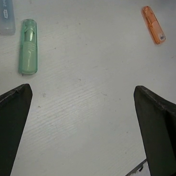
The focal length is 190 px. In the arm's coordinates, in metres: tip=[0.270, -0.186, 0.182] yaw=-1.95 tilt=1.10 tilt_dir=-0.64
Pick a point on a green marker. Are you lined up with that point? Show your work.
Green marker: pixel (28, 46)
Where the gripper would land if lowered straight down: (38, 93)
Gap right in the picture ≈ -0.021 m
Gap up in the picture ≈ 0.069 m
Picture right, in the arm's axes = (cos(yaw), sin(yaw)) = (cos(-1.95), sin(-1.95)) = (-0.370, -0.929)
Picture up, in the arm's axes = (-sin(yaw), cos(yaw)) = (0.929, -0.370)
Move = gap right × picture right + gap up × picture up = -0.021 × (-0.370, -0.929) + 0.069 × (0.929, -0.370) = (0.072, -0.006) m
Target = tip + move = (0.270, -0.186) + (0.072, -0.006) = (0.342, -0.192) m
Length of the move = √(0.072² + (-0.006)²) = 0.072 m
Lined up (within 0.02 m)? 0.072 ≥ 0.02, so no
